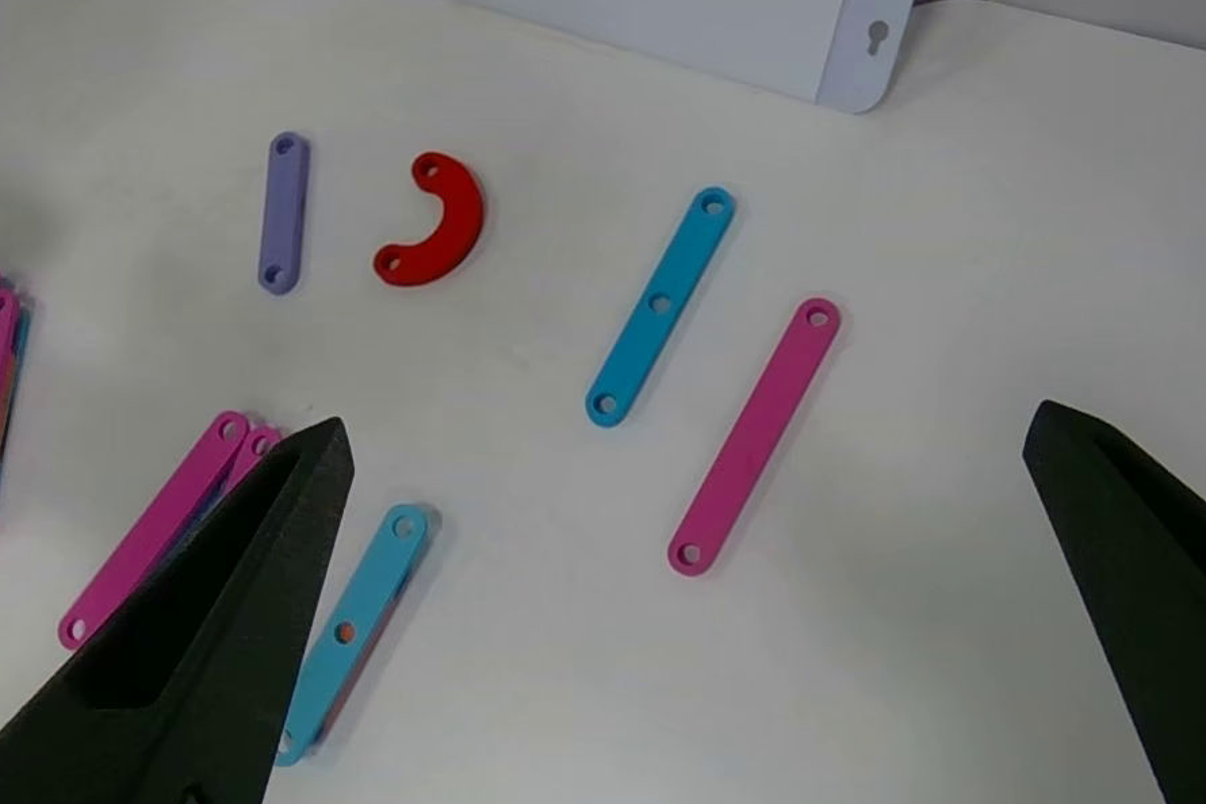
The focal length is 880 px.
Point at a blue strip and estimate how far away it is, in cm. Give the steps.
Position in the image: (619, 383)
Edge pixels: (596, 424), (724, 190)
Span in pixels = sqrt((724 - 596)^2 + (424 - 190)^2) = 267 px
Actual span ≈ 12.2 cm
Depth = focal length * actual span / span in pixels = 880 * 12.2 / 267 = 40.2 cm
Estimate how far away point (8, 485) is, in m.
0.437
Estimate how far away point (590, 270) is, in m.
0.403
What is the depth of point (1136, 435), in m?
0.339
